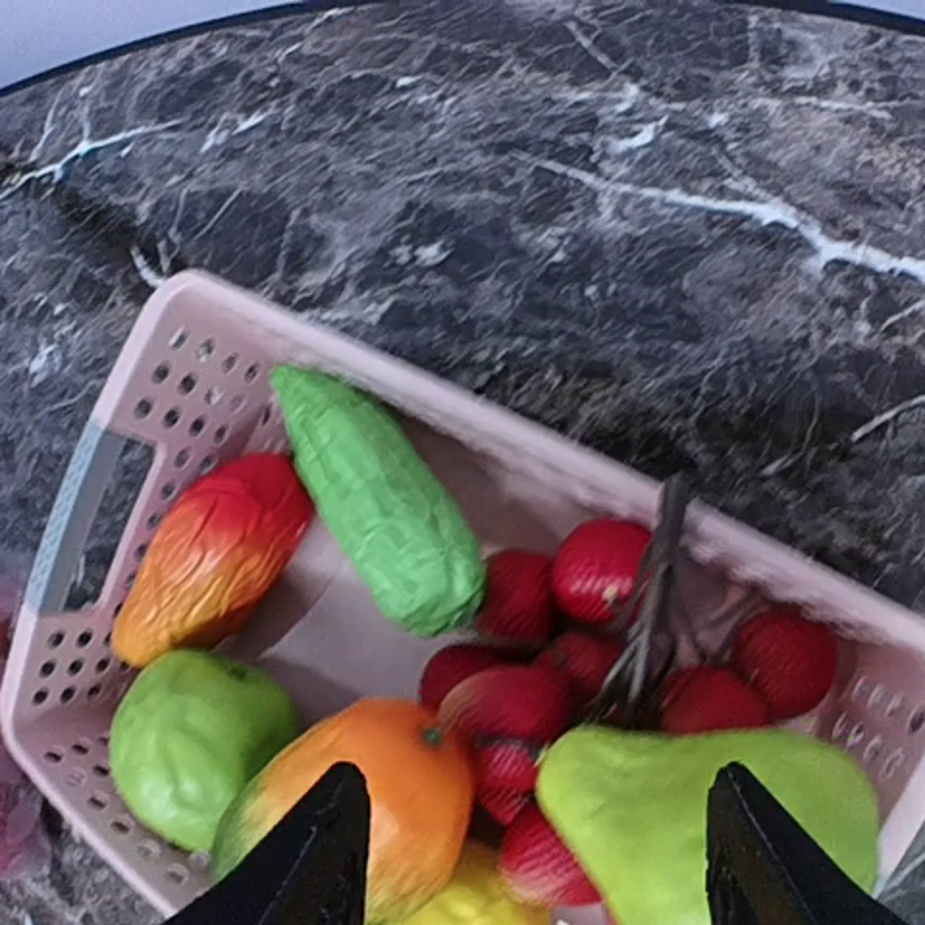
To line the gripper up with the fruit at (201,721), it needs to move 117 millimeters to the left.
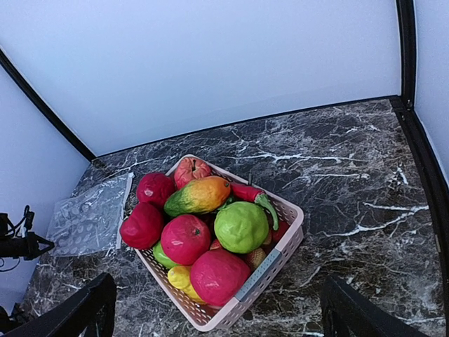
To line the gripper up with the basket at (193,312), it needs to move 34 millimeters to the left.
